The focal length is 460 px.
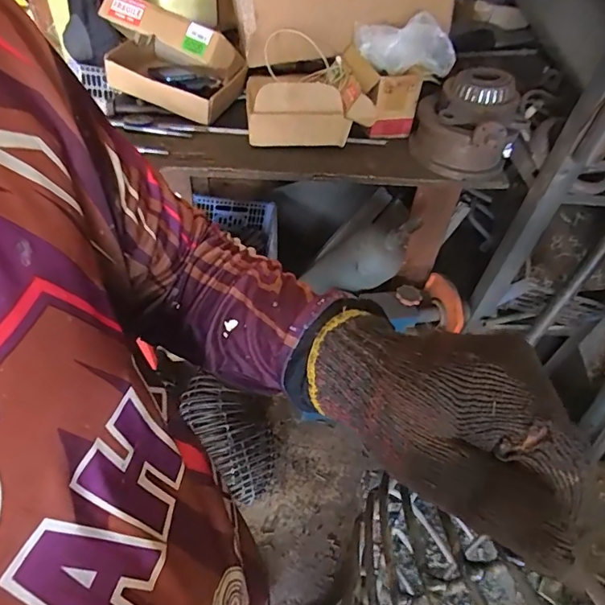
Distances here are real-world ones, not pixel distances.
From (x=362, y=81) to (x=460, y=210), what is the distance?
0.501 m

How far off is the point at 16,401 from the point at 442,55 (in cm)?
113.5

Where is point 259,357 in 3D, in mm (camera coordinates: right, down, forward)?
(-28, 35, 297)

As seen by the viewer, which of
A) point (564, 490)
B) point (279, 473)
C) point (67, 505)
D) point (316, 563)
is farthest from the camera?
point (279, 473)

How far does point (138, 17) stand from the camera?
96.6 cm

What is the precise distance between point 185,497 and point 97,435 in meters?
0.085

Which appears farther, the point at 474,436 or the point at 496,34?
the point at 496,34

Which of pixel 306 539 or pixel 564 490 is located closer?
pixel 564 490

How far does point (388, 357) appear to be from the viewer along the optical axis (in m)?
0.237

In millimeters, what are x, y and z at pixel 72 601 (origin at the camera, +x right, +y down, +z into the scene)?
(-103, 134, 208)

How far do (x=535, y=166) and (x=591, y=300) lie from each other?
0.415 meters

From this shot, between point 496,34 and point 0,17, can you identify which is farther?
point 496,34

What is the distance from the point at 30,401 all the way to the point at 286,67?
1247 mm

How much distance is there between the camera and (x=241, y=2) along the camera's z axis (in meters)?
1.166

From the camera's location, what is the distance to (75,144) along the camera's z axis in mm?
216

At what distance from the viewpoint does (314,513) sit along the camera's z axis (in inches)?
49.93

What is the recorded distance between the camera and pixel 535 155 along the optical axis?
1006 millimetres

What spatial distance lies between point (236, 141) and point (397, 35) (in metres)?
0.418

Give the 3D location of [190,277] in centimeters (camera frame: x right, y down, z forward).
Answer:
(-7.8, -1.8, 32.2)

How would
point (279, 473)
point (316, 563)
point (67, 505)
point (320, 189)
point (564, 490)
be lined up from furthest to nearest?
point (320, 189) > point (279, 473) > point (316, 563) > point (67, 505) > point (564, 490)

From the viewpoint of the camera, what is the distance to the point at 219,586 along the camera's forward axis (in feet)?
0.894

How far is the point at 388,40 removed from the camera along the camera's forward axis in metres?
1.026

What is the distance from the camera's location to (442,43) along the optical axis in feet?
3.387
